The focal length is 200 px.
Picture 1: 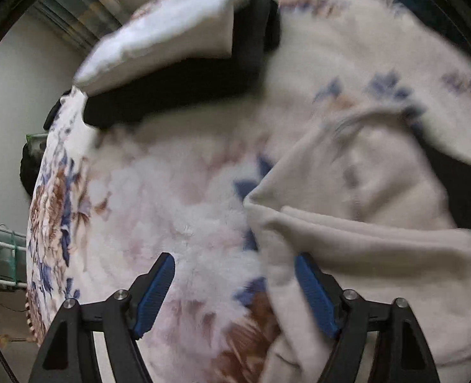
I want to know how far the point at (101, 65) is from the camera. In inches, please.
6.1 inches.

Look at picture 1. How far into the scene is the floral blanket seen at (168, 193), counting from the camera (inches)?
The floral blanket seen at (168, 193) sits about 6.5 inches away.

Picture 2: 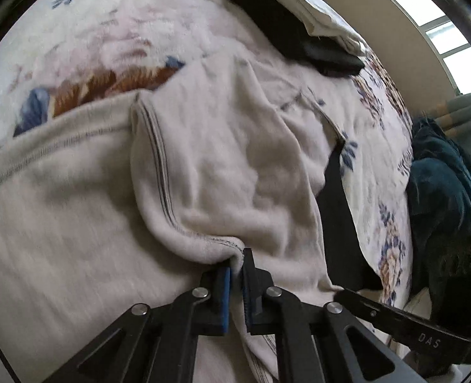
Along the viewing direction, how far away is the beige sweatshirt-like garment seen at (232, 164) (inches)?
It's 5.8 inches away.

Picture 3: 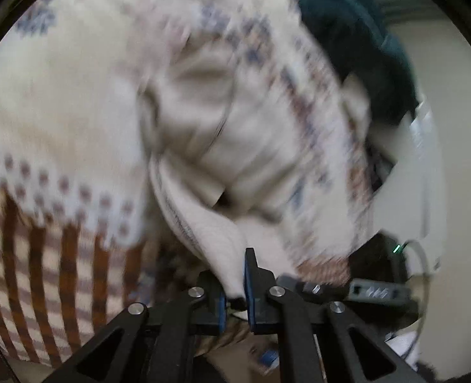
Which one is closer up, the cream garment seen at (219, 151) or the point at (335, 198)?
The cream garment seen at (219, 151), it seems.

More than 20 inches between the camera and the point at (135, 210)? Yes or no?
No

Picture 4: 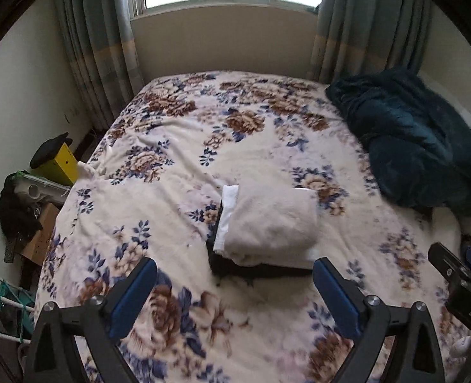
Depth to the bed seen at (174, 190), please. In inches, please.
Maybe 21.1 inches.

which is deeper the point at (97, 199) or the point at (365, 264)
The point at (97, 199) is farther.

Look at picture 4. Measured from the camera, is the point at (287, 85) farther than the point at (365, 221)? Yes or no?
Yes

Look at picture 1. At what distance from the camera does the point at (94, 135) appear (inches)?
Around 9.7 inches.

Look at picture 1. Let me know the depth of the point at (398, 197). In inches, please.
Depth: 4.0 inches.

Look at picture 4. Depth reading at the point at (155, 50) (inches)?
51.4 inches, roughly.

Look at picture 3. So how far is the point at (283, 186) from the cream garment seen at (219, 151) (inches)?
About 3.9 inches.

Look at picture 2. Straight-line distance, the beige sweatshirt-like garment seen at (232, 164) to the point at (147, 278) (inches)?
That's roughly 4.0 inches.

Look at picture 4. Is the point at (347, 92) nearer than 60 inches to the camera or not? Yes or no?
Yes

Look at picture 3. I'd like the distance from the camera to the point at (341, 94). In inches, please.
It's about 24.8 inches away.

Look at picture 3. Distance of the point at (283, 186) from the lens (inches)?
It's 9.4 inches away.

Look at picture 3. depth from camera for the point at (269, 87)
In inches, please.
The depth is 12.9 inches.

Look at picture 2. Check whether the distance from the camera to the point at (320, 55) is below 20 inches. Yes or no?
Yes

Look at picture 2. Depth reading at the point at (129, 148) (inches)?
I'd say 4.6 inches.

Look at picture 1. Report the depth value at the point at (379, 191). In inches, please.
I'd say 4.2 inches.

